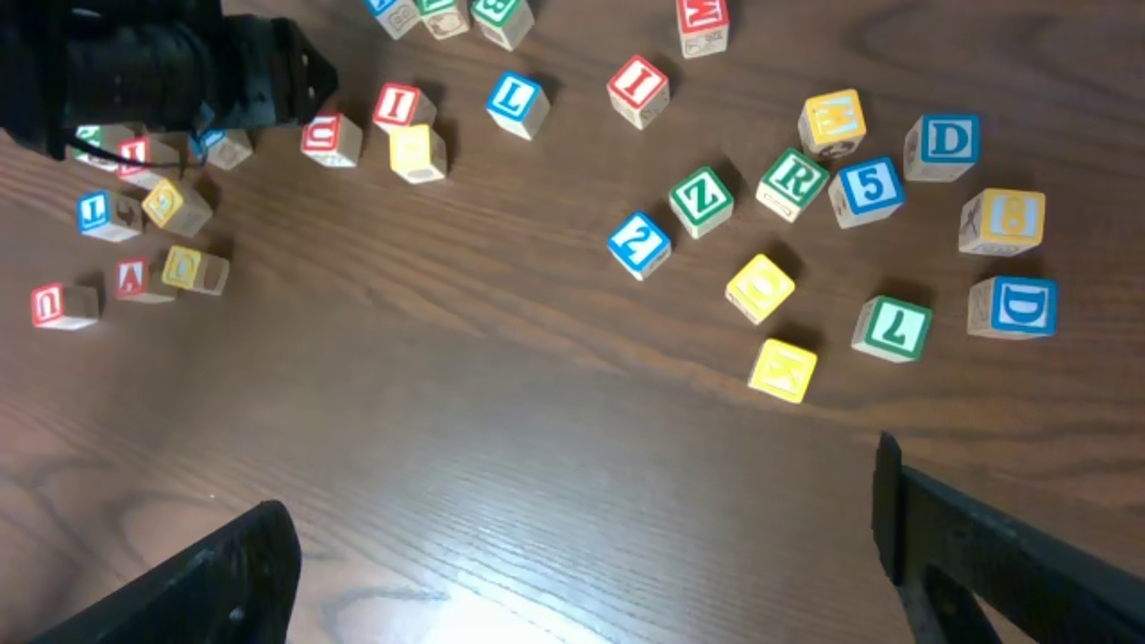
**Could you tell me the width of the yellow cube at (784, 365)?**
3.1 cm.

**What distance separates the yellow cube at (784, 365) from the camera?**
34.0 cm.

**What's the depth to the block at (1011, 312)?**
31.8 cm.

